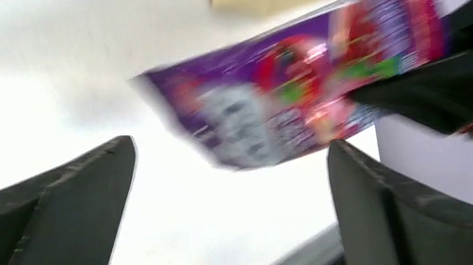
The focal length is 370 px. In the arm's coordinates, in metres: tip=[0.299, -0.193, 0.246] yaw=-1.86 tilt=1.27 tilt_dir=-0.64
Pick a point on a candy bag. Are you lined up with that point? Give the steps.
Candy bag: pixel (263, 101)
Going straight down, the gripper lands at: (29, 167)
Error right in the image ≈ 0.057 m
Error up in the image ≈ 0.035 m
Image right, in the arm's axes = (cos(yaw), sin(yaw)) = (cos(-1.86), sin(-1.86)) = (-0.285, -0.958)
Image up, in the arm's axes = (-sin(yaw), cos(yaw)) = (0.958, -0.285)
Move = error right · image right + error up · image up = 0.057 · (-0.285, -0.958) + 0.035 · (0.958, -0.285) = (0.017, -0.065) m
Goal = tip + move = (0.299, -0.193) + (0.017, -0.065) = (0.316, -0.258) m
Distance to move = √(0.017² + (-0.065)²) = 0.067 m
Lined up (within 0.02 m)? 0.067 ≥ 0.02, so no
